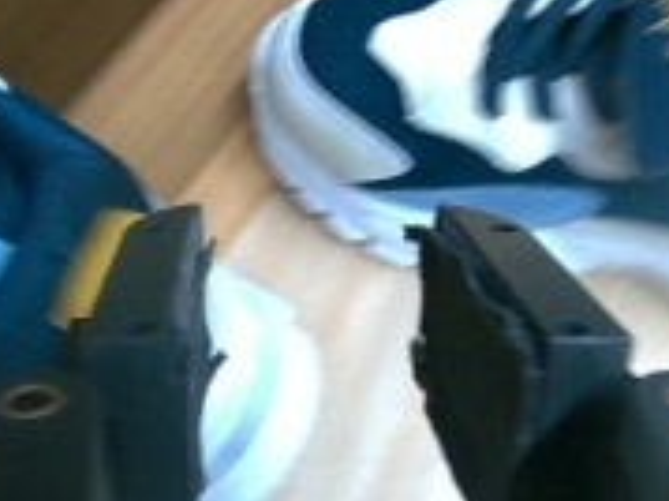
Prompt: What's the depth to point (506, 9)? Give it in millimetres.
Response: 231 millimetres, roughly.

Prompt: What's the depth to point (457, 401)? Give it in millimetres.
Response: 99 millimetres, roughly.

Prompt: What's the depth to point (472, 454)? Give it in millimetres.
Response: 93 millimetres, roughly.

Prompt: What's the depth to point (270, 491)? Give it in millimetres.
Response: 229 millimetres, roughly.

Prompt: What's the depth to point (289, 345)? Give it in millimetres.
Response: 248 millimetres, roughly.

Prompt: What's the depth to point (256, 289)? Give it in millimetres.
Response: 253 millimetres, roughly.

